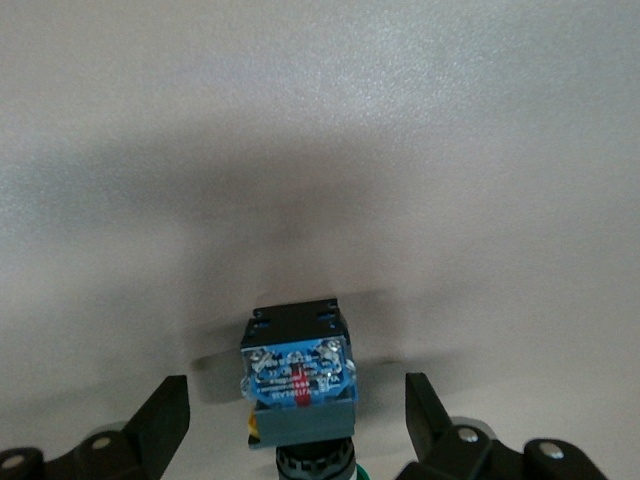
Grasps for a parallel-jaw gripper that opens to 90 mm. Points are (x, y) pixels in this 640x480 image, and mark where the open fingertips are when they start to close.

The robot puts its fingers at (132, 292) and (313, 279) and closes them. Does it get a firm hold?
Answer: No

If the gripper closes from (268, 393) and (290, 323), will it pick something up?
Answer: No

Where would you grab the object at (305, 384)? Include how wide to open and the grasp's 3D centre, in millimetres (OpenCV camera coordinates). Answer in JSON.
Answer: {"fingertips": [[220, 366], [378, 352]], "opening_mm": 60, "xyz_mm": [-8, 45, 146]}

